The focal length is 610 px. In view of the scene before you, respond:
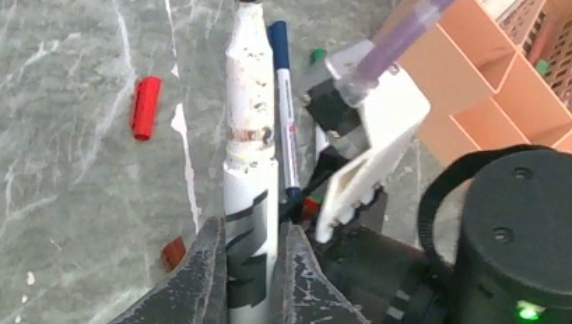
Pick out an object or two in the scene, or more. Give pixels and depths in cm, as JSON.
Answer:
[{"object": "white pen", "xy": [246, 124], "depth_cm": 10.1}]

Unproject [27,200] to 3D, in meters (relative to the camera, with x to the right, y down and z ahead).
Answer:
(-0.142, 0.021, 0.331)

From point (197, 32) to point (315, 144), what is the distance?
11.9cm

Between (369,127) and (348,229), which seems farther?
(348,229)

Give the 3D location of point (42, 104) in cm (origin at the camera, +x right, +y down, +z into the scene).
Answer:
(-14.2, -3.4, 35.3)

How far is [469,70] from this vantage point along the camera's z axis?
0.45m

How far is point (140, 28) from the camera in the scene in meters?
0.41

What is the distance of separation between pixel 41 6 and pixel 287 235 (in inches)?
12.19

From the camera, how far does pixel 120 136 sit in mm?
373

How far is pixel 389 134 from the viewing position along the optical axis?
0.24 metres

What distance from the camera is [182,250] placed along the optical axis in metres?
0.37

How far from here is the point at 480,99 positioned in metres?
0.46

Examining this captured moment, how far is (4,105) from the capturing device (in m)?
0.34

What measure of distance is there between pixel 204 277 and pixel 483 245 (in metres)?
0.11

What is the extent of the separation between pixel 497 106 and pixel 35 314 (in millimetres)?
376

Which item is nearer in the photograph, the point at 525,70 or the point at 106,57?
the point at 106,57

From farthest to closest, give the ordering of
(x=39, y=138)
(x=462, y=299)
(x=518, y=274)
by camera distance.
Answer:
(x=39, y=138), (x=462, y=299), (x=518, y=274)

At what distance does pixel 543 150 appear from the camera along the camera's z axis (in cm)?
20.4
